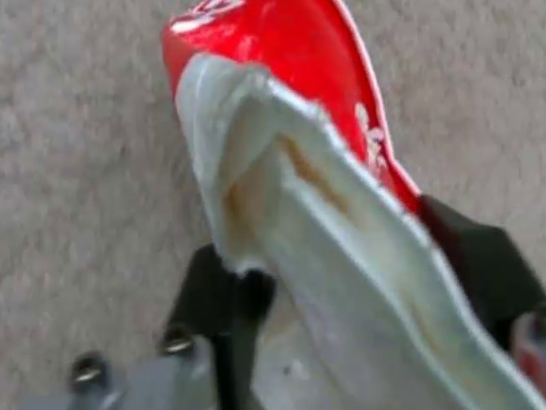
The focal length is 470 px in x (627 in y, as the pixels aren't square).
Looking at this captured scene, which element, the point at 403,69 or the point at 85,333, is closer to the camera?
the point at 85,333

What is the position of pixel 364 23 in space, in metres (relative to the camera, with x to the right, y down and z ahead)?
(0.032, -0.048, 0.161)

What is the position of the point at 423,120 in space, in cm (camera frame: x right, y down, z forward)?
(5.0, -2.1, 15.1)

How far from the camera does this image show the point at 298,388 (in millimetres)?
121

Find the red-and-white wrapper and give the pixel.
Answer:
(300,132)

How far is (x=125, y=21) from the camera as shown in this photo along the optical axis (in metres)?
0.147

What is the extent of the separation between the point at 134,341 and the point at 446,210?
8.6 centimetres

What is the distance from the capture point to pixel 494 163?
0.492ft

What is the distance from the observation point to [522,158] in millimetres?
152

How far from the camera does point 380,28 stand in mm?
161

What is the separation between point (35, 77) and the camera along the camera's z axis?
0.449 feet

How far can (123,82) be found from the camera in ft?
0.460

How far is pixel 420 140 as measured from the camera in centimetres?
14.9

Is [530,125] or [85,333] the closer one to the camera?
[85,333]

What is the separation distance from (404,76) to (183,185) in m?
0.079

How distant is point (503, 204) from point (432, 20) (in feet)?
0.187
